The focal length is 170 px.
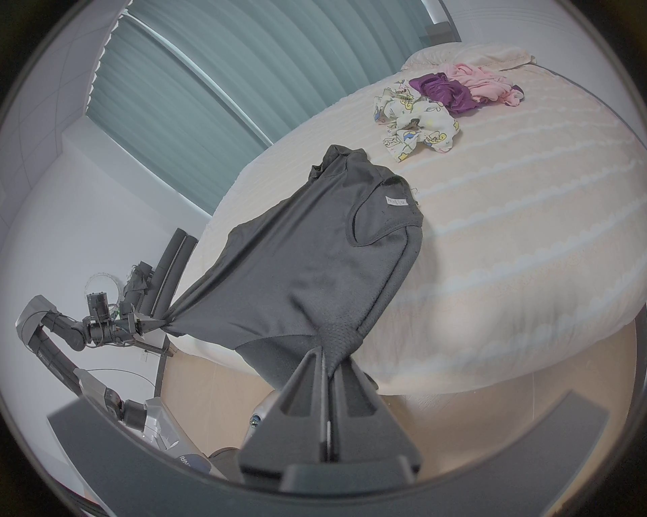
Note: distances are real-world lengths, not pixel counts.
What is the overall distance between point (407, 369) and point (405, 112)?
0.462 m

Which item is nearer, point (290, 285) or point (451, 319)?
point (451, 319)

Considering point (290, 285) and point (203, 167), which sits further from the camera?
point (203, 167)

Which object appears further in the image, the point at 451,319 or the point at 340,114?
the point at 340,114

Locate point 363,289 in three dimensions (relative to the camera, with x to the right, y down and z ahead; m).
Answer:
(0.046, 0.035, 0.195)

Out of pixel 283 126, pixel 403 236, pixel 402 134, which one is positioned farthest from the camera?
pixel 283 126

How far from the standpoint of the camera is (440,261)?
0.182 meters

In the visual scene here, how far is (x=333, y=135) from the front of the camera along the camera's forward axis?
22.36 inches

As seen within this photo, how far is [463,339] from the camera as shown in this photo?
0.132 metres

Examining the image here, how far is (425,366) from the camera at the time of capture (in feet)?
0.463

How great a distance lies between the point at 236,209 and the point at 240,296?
2.039 ft

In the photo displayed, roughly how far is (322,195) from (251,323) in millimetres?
295

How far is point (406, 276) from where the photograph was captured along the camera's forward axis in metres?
0.185

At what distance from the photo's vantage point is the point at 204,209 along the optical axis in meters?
2.307

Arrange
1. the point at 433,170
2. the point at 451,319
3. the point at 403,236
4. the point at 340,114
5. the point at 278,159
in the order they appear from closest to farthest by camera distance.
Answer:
the point at 451,319, the point at 403,236, the point at 433,170, the point at 340,114, the point at 278,159

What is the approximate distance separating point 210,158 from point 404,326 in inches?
91.98

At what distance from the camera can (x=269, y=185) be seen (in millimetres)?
657

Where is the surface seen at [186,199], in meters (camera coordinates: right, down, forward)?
(-1.990, -0.865, 2.075)

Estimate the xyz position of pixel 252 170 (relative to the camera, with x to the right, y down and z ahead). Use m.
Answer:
(-0.482, -0.607, 1.076)

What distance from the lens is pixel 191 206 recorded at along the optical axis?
7.028 feet

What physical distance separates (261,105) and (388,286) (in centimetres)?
181.3

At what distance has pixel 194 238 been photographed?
2108mm

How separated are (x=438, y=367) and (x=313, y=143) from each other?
790mm
